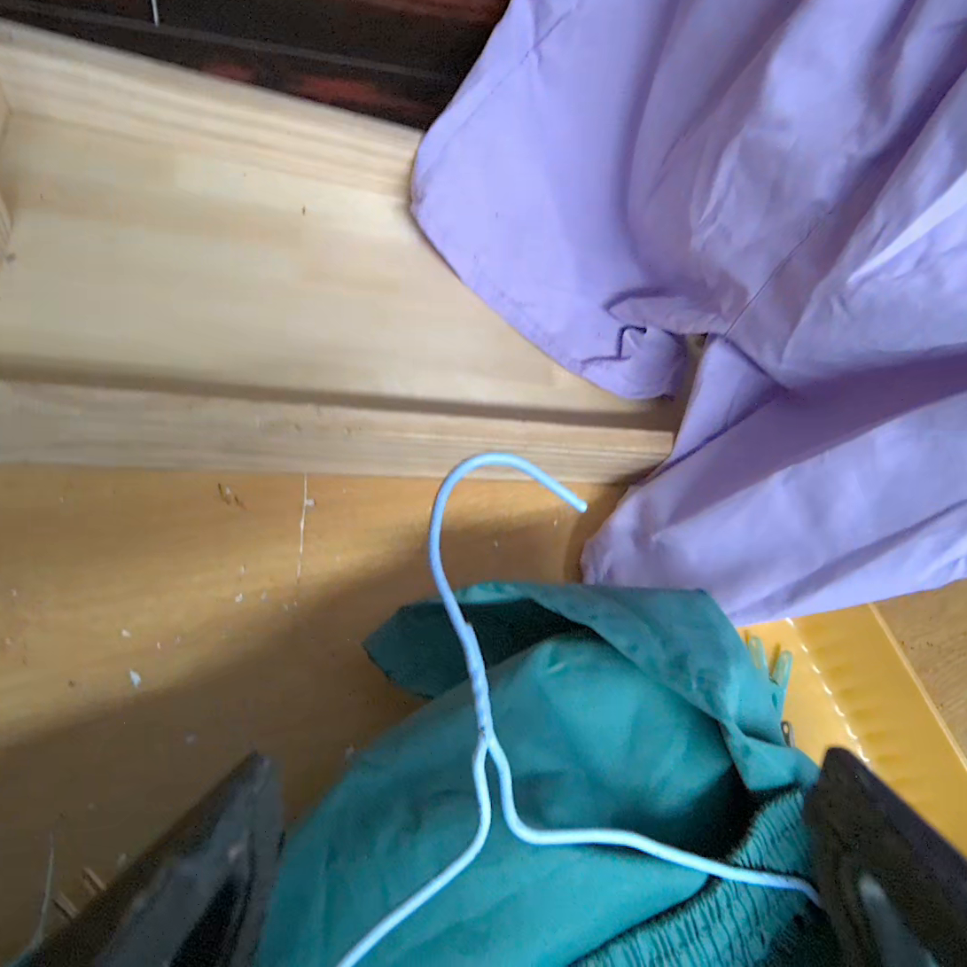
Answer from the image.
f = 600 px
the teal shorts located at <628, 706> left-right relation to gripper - Right
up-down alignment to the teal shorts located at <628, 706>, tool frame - Down: 10.8 cm
